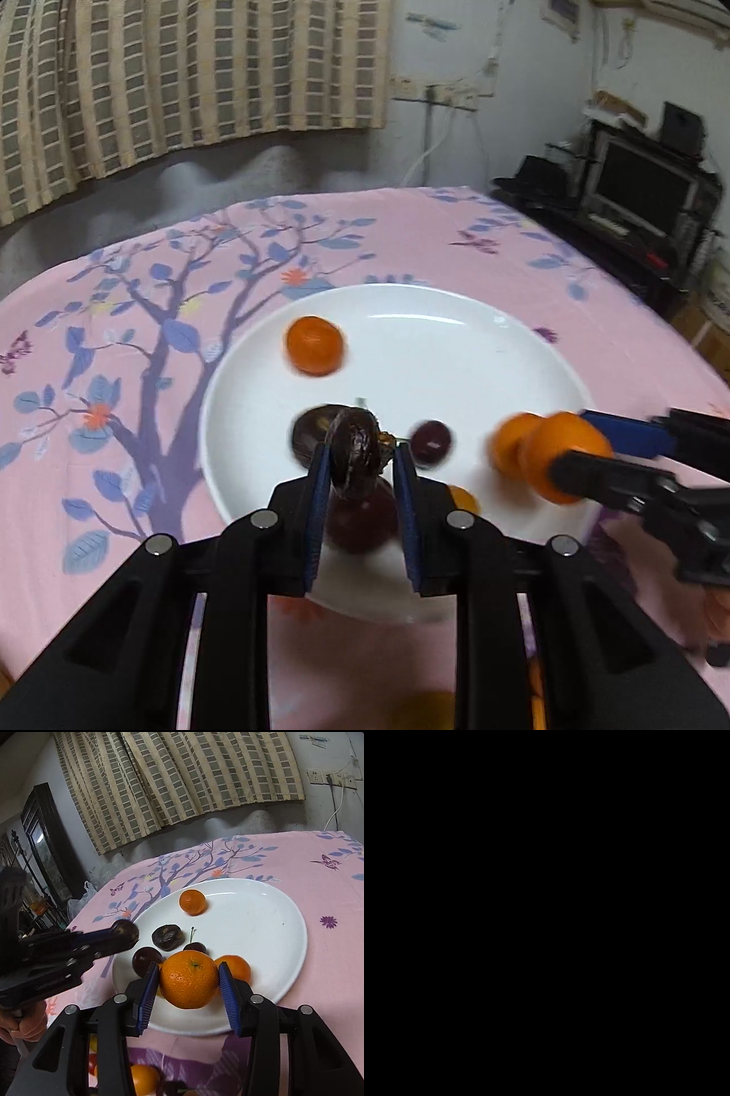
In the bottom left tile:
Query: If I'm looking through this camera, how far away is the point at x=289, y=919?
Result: Approx. 18.6 centimeters
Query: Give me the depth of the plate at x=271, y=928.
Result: Approx. 20.4 centimeters
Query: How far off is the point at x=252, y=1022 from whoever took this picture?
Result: Approx. 6.2 centimeters
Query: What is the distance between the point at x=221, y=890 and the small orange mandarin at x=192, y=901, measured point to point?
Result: Approx. 6.1 centimeters
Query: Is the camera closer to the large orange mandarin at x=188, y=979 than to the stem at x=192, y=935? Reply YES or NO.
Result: YES
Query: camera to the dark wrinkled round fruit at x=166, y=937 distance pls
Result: Approx. 23.4 centimeters
